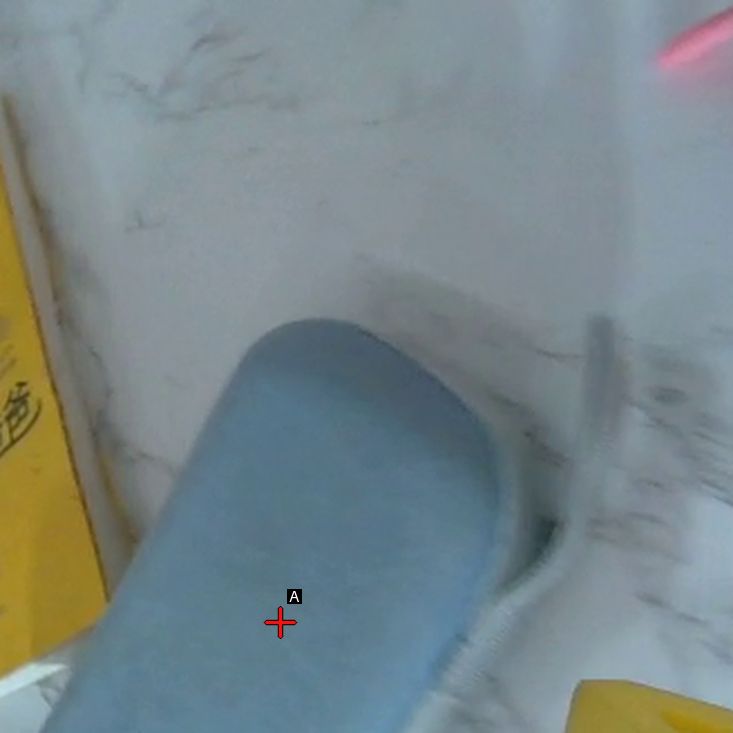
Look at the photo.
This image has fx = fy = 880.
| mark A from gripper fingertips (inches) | 3.9 |
